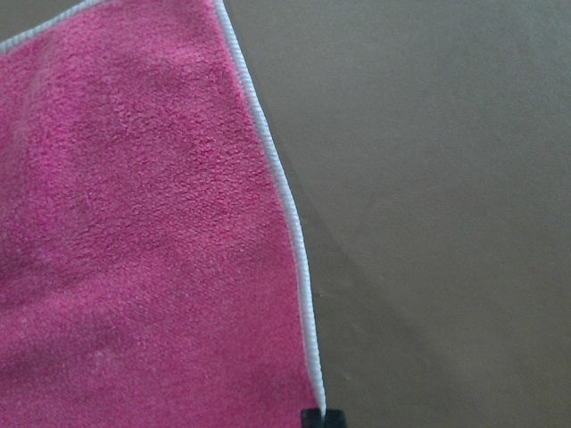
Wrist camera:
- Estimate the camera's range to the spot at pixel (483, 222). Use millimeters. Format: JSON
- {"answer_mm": 190}
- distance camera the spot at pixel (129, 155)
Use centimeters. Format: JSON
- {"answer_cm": 21.0}
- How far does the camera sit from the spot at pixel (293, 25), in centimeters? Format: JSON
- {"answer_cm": 20.4}
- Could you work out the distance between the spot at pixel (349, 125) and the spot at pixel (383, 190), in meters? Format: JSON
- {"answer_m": 0.035}
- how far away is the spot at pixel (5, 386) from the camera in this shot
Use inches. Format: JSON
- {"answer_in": 8.4}
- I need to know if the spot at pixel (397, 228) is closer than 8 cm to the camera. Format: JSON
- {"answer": false}
